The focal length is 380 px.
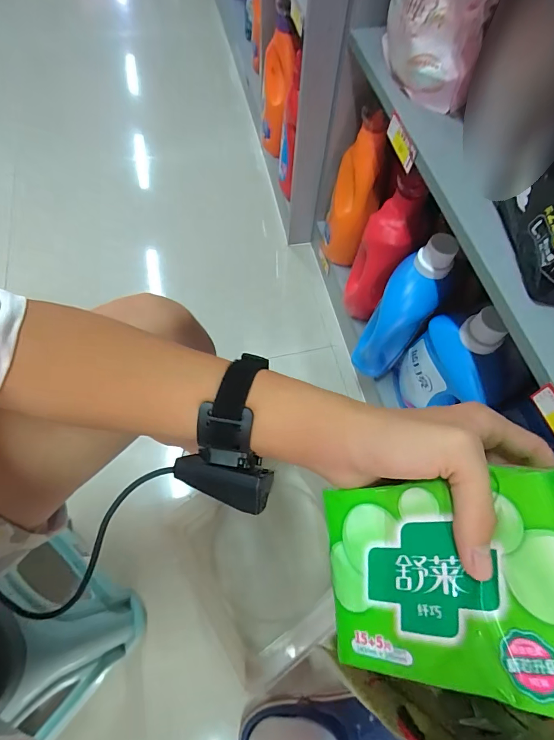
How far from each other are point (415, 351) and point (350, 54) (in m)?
0.543

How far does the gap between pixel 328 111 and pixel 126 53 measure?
1.991m

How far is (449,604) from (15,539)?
14.92 inches

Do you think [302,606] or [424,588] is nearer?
[424,588]

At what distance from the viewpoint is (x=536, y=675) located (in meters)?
0.178

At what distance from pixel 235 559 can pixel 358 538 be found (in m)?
0.607

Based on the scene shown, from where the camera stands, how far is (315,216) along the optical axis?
1017 millimetres

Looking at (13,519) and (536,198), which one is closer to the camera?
(13,519)

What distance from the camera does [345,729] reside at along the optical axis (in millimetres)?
605

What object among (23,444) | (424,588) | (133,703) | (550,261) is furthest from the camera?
(133,703)

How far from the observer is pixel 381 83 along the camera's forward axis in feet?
1.981

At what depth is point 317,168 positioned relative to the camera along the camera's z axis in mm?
918

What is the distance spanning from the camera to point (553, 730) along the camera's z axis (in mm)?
210

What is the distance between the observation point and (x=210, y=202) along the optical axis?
1.477 metres

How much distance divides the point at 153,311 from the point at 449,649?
337 mm

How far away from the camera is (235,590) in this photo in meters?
0.741

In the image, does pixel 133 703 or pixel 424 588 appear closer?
pixel 424 588

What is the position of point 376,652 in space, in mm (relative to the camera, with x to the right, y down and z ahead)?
(59, 168, 227)

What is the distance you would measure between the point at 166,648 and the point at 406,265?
82.1 cm

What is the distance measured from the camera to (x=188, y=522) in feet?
2.486

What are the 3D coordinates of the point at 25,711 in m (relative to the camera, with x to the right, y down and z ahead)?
(-0.305, 0.413, 0.463)

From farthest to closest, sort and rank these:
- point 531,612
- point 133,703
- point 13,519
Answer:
point 133,703 → point 13,519 → point 531,612

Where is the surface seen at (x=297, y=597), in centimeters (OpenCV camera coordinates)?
(3.9, 43.3, 72.8)
